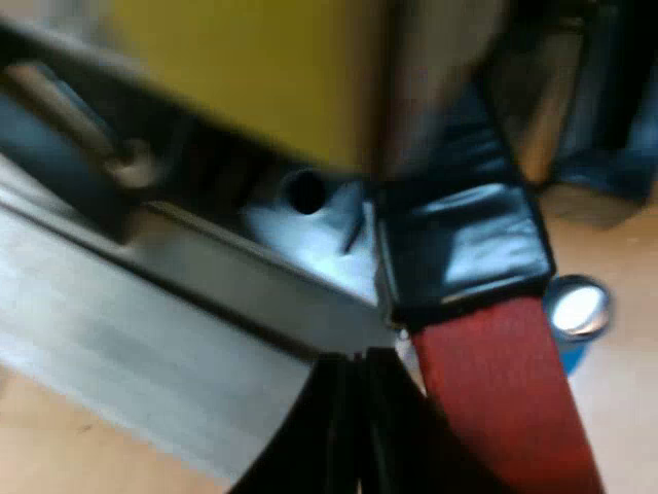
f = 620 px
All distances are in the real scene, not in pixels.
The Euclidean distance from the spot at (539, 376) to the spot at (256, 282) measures 157 mm.
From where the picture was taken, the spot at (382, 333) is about 229 mm away.
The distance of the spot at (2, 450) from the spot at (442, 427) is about 255 mm.
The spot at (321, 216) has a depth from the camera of 237 mm.
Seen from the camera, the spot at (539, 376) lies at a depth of 91 mm.
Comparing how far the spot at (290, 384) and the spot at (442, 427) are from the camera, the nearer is the spot at (442, 427).
